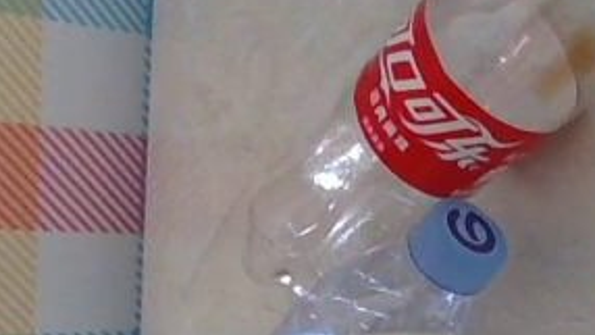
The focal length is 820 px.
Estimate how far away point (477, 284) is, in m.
0.275
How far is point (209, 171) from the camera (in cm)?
56.0
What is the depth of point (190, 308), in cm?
58.7
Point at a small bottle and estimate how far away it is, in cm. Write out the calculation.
Position in the image: (494, 63)
Endpoints: (419, 2), (561, 123)
Apparent span = sqrt((561 - 419)^2 + (123 - 2)^2) = 187 px
Actual span: about 5.9 cm
Depth = focal length * actual span / apparent span = 820 * 5.9 / 187 = 25.9 cm
